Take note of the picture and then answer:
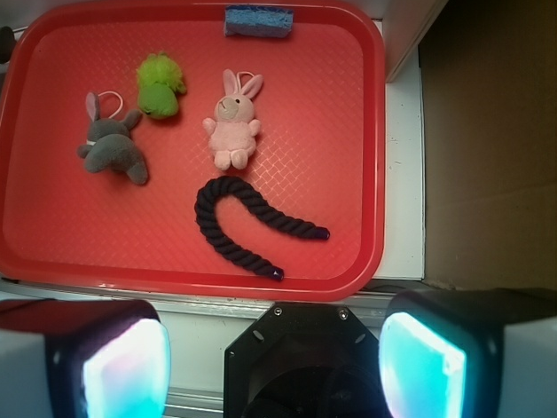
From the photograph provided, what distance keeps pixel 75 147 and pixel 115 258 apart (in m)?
0.127

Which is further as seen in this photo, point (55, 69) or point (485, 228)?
point (55, 69)

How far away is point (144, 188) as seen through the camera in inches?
11.30

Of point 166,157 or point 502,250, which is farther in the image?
point 166,157

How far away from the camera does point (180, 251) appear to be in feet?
0.922

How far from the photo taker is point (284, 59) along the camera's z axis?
304 millimetres

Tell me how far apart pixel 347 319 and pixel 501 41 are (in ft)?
0.793

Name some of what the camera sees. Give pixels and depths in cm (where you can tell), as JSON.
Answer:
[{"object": "curved rope", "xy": [207, 221]}, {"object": "bunny", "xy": [233, 130], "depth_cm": 26.3}, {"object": "gray animal", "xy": [111, 144], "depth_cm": 24.8}, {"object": "sponge", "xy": [259, 20], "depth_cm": 28.7}, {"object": "turtle", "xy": [160, 86], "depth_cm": 26.6}]

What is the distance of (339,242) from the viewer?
285 millimetres

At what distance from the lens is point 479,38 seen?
0.210m

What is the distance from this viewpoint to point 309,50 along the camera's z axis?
306 mm

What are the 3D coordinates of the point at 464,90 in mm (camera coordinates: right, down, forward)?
(152, -96, 235)

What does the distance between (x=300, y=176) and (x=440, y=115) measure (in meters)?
0.142

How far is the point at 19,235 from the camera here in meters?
0.281

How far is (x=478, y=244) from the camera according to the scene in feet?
0.707

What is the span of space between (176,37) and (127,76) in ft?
0.225

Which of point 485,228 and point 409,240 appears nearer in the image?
point 485,228

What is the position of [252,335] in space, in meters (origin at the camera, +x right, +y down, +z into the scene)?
(-0.023, 0.114, 0.258)
